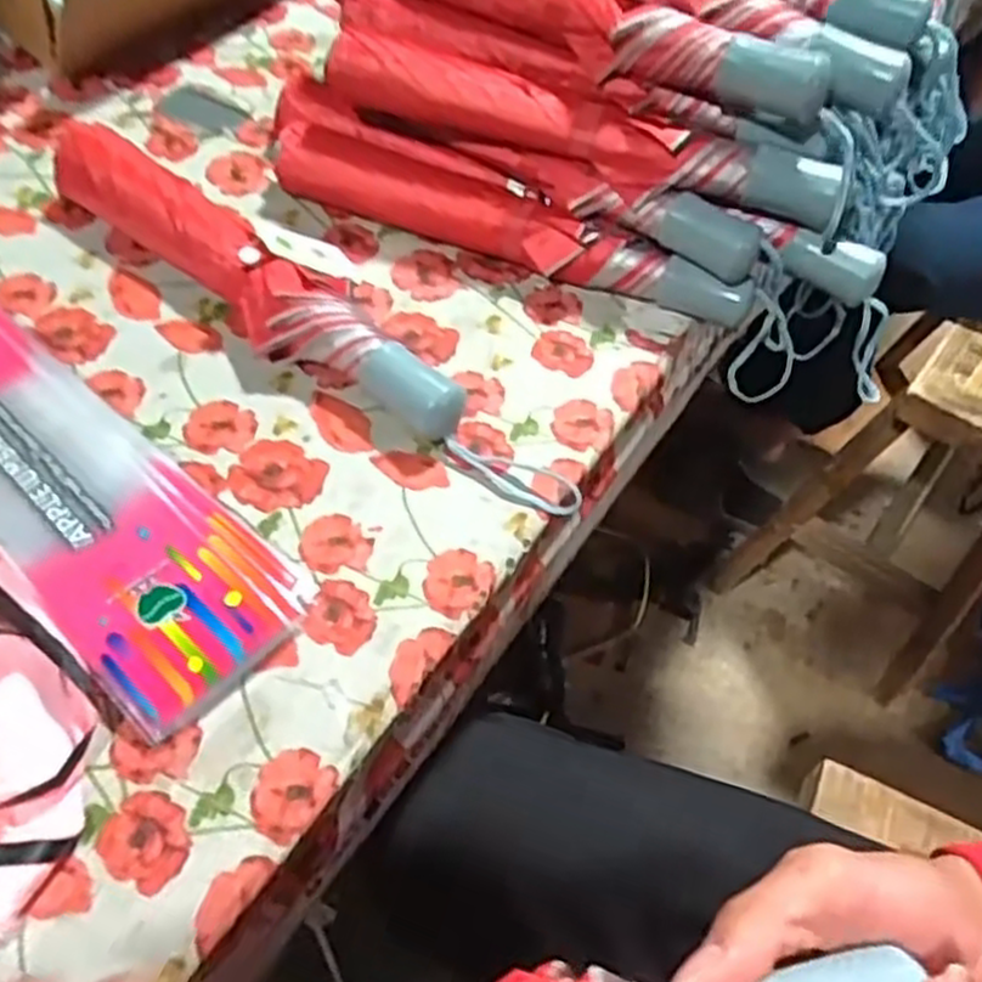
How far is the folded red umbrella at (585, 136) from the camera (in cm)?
56.4
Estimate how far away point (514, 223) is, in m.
0.587
